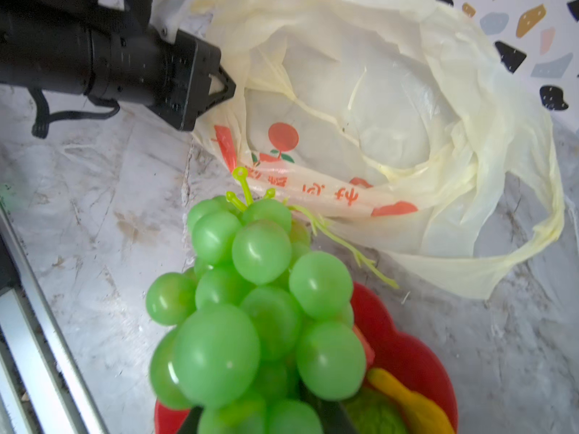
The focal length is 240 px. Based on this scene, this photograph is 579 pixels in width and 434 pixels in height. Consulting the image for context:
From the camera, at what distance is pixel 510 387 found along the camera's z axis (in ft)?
0.927

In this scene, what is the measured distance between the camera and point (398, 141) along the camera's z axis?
36.4 centimetres

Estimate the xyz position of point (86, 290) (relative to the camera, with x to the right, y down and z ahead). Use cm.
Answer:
(-21.4, 7.3, 23.7)

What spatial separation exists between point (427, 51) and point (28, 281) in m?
0.483

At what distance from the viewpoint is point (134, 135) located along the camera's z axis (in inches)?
11.89

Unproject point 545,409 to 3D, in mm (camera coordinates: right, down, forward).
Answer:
(266, 188, 281)

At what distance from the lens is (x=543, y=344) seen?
0.304 metres

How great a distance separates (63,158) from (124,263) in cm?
15.4

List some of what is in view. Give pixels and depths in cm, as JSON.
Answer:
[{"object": "red dish", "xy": [410, 361], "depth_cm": 23.3}, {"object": "banana", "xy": [410, 407], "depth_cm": 19.8}, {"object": "green fruit", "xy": [374, 415], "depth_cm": 19.7}]

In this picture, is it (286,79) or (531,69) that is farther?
(531,69)

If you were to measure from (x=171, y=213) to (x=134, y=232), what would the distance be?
45 millimetres

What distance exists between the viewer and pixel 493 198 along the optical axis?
24.9 centimetres

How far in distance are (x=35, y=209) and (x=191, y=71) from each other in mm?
248

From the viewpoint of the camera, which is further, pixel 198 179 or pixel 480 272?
pixel 198 179

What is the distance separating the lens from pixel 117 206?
0.884ft

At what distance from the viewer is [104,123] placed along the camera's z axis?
0.300 m

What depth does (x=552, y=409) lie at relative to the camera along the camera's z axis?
11.11 inches

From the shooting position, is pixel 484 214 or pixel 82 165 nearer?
pixel 484 214
